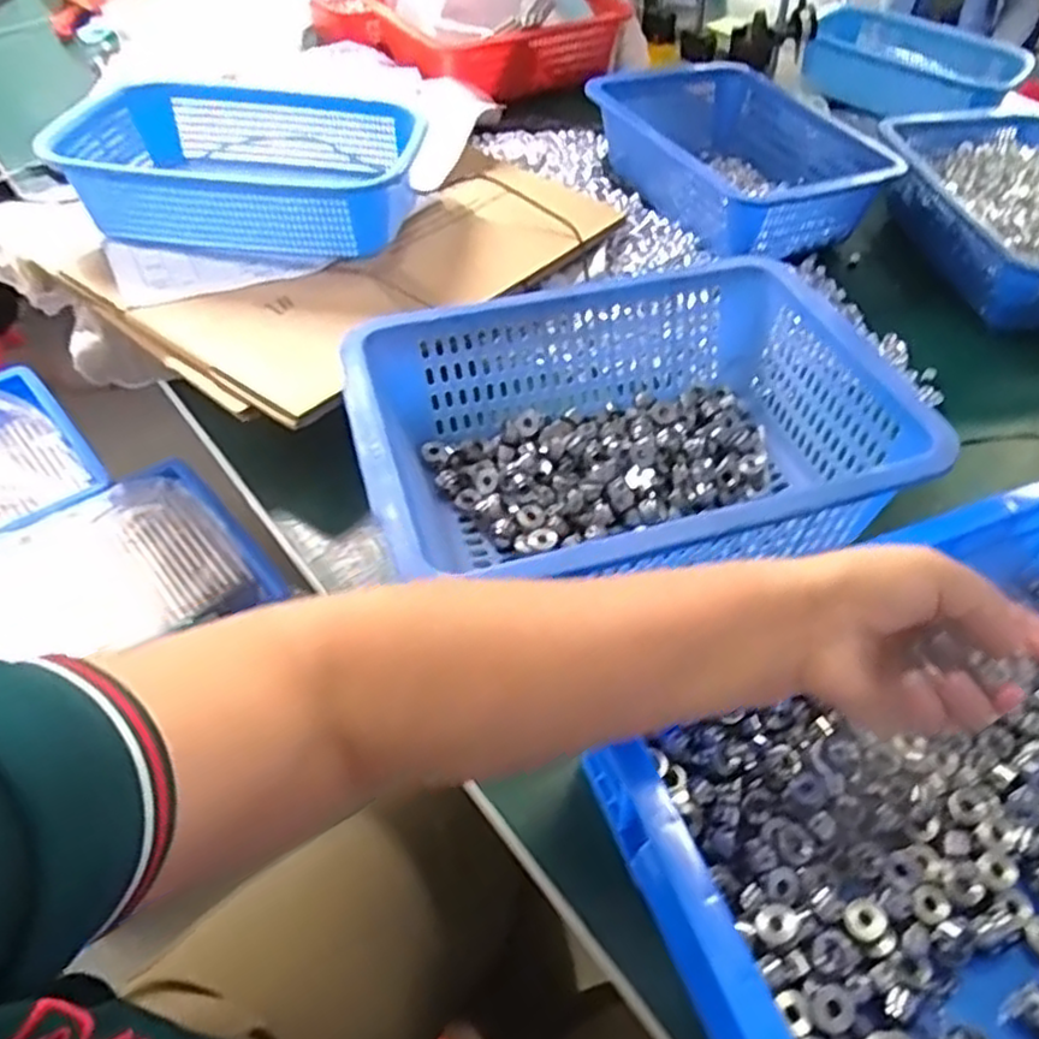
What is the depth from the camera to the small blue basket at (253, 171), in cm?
72.2
